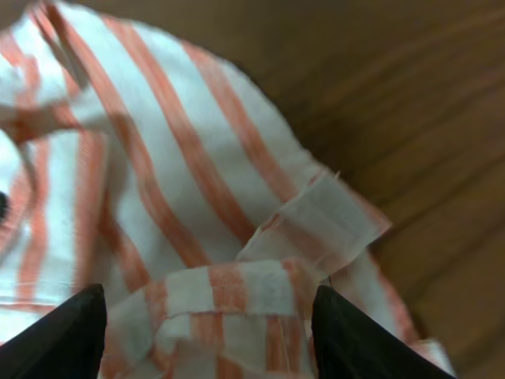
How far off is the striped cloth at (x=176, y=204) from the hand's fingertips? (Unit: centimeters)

It measures 5.1 centimeters.

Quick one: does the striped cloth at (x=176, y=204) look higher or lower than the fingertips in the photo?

The striped cloth at (x=176, y=204) is higher in the photo.

